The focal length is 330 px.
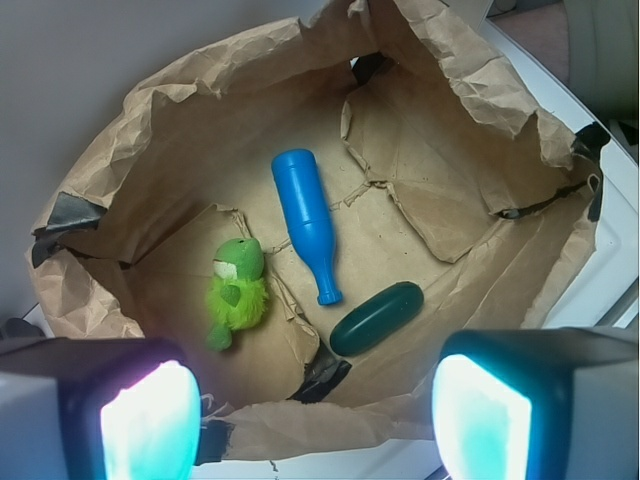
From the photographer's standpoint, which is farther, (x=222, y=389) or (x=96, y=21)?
(x=222, y=389)

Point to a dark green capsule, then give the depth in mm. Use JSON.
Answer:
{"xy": [377, 317], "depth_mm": 221}

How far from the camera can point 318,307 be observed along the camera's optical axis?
0.241 meters

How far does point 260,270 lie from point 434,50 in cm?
16.2

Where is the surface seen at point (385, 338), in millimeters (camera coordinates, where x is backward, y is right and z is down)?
(-226, 56, 65)

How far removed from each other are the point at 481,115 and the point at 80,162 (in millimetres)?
204

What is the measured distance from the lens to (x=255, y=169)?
0.264 m

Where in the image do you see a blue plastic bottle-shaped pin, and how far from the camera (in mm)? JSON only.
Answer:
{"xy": [307, 221], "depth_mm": 226}

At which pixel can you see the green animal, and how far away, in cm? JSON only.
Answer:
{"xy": [239, 292], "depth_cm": 21.5}

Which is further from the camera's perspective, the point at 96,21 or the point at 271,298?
the point at 271,298

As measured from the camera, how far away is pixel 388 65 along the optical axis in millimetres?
240

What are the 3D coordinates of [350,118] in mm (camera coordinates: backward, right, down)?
(-241, 34, -93)

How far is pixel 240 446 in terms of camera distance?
0.415ft

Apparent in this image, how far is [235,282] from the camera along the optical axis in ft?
0.713

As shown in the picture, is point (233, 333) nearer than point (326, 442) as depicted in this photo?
No

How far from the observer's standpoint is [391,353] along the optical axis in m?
0.222

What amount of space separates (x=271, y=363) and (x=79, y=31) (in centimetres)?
23.7

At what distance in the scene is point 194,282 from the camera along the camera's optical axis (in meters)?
0.252

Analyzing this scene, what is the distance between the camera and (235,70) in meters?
0.179

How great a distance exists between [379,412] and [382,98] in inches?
8.79
